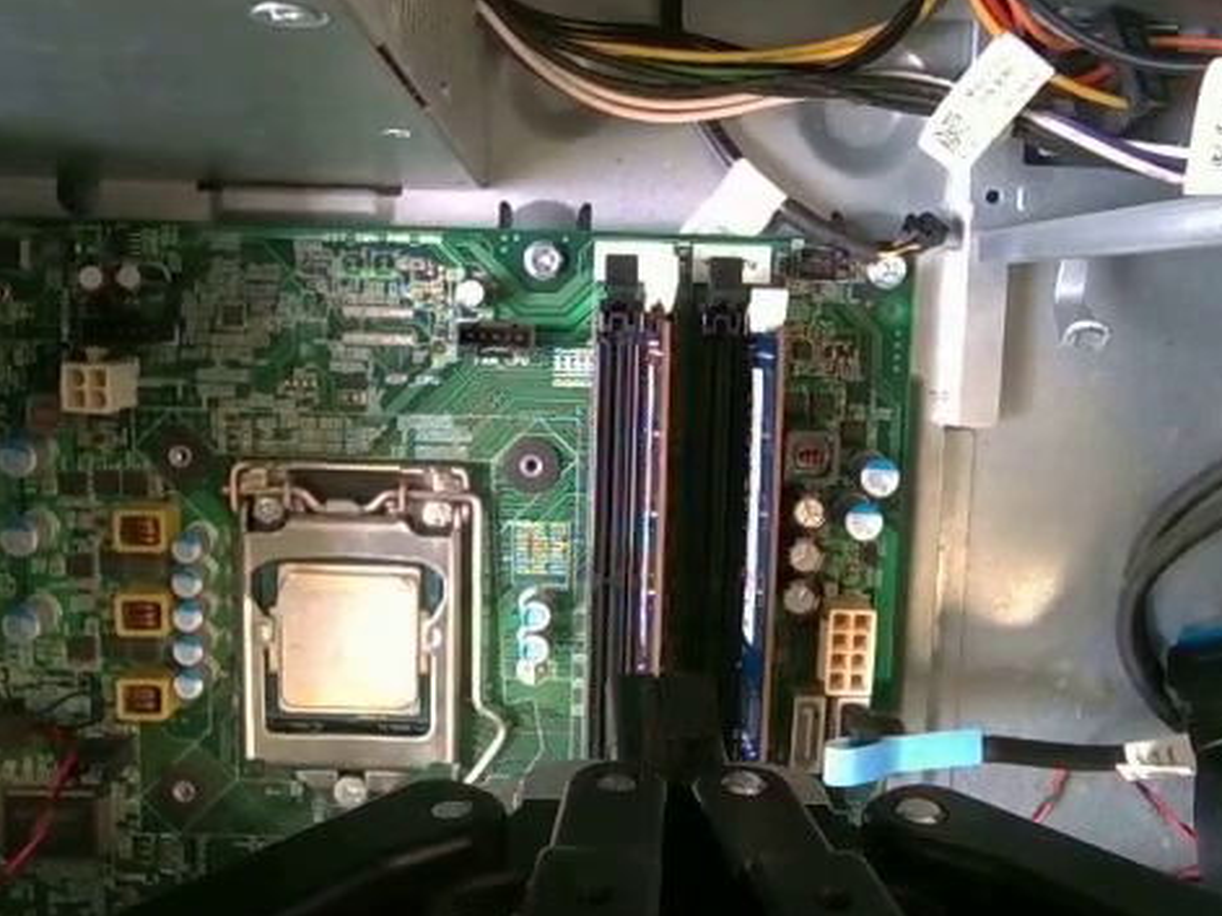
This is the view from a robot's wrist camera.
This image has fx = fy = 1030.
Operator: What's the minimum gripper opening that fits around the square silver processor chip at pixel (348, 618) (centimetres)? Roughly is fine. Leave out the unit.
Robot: 3
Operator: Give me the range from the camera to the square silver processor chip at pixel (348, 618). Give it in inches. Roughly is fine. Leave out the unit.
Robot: 9
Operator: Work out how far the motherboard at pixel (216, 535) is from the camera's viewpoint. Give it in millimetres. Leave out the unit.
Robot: 219
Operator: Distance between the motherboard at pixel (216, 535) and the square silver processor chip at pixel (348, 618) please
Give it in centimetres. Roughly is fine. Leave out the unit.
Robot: 3
